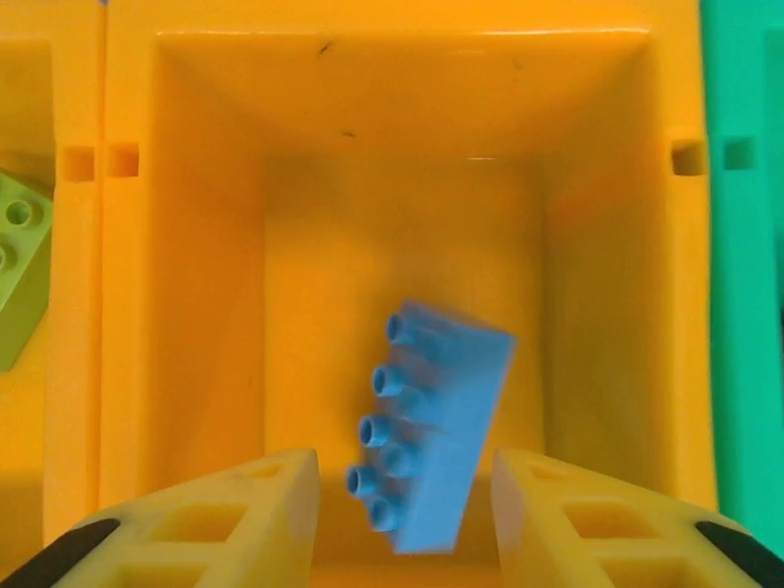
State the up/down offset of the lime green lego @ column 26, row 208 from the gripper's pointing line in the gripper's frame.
31 mm up.
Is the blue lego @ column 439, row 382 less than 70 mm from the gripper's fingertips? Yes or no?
Yes.
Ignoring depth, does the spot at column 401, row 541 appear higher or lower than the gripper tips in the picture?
Lower.
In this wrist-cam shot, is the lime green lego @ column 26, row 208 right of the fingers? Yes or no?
No.
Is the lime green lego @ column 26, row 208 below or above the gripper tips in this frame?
Above.
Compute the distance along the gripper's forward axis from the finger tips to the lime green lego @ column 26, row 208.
78 mm.
